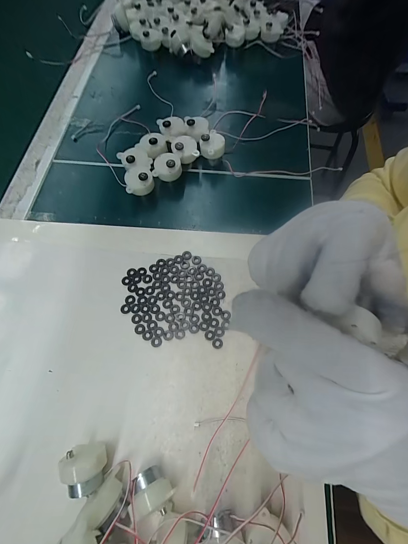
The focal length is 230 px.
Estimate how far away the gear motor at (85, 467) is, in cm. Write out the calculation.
Endpoints: (83, 444), (82, 498)
Real size ≈ 4.2 cm
Apparent size = √((83 - 82)² + (498 - 444)²) = 54 px
Distance from the camera = focal length × real size / apparent size = 230 × 4.2 / 54 = 17.9 cm
